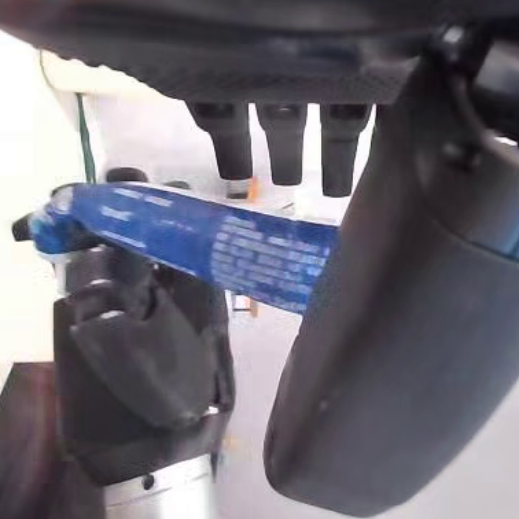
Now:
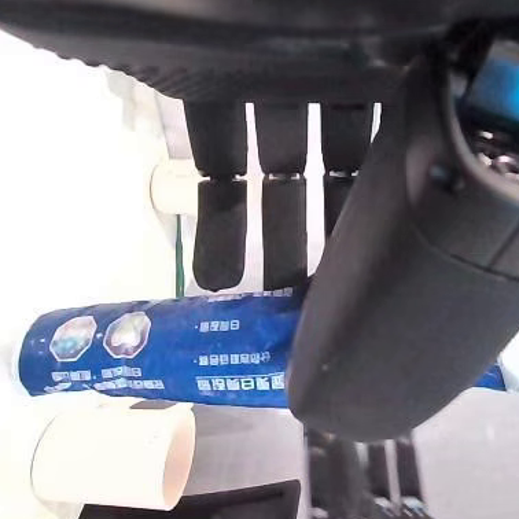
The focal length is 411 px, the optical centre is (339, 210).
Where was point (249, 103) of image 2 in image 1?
on the gripper
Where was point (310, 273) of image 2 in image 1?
moved
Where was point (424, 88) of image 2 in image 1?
on the gripper
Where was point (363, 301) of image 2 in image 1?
on the gripper
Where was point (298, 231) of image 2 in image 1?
moved
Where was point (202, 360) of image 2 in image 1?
moved
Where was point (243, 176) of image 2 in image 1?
moved
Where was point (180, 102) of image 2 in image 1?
on the gripper
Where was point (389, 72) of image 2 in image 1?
on the gripper
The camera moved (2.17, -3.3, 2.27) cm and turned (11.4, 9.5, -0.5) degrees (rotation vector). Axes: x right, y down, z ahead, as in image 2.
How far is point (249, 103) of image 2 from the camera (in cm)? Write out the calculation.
In image 1: it moves with the camera, so can't triangulate
Depth ~ 5.0 cm
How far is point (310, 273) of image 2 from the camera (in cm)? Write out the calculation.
In image 1: it moved, so can't triangulate
Depth ~ 5.8 cm
